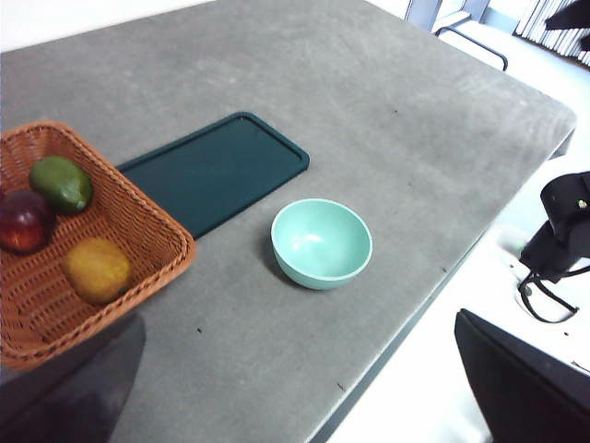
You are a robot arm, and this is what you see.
**If the goal is to get the brown wicker basket near 55,305 nearer the photo's vertical midline, should I tap its left or right side?**
Left

**If the camera had to dodge the golden fruit, which way should it dodge, right or left?**
Right

**If the left side of the image is trimmed away right up to the gripper, is the golden fruit removed?**
Yes

